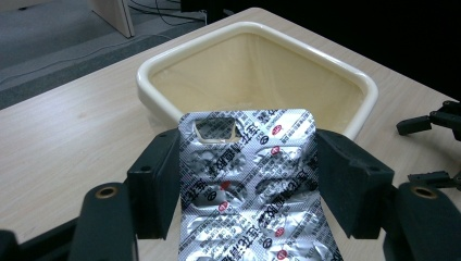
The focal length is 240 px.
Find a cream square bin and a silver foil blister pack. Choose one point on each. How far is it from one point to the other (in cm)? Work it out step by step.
Cream square bin: pixel (244, 67), depth ≈ 28.1 cm
Silver foil blister pack: pixel (253, 216), depth ≈ 9.0 cm
Gap in the image plane ≈ 10.8 cm
Depth gap = 28.1 − 9.0 = 19.1 cm
Distance = √(gap in the image plane² + depth gap²) = √(10.8² + 19.1²) = 21.9 cm
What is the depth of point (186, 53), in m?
0.210
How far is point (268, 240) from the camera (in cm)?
8.4
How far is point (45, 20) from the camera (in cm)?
175.1
